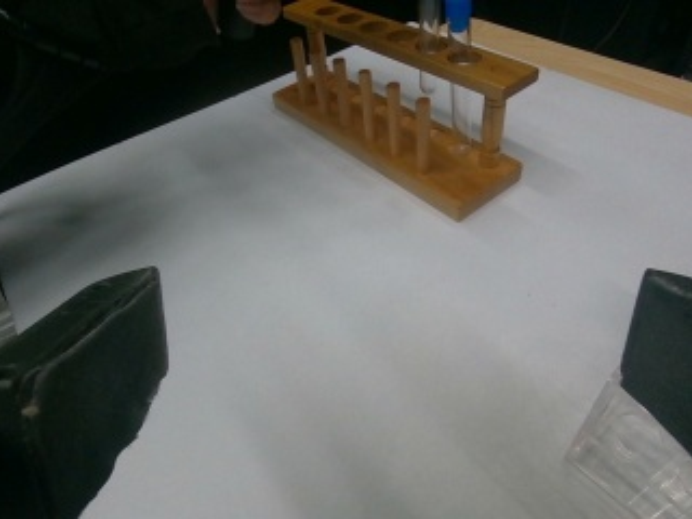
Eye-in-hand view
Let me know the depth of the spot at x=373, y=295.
28.8 cm
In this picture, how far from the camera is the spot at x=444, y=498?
20.5 cm
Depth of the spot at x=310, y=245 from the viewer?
32.5 cm
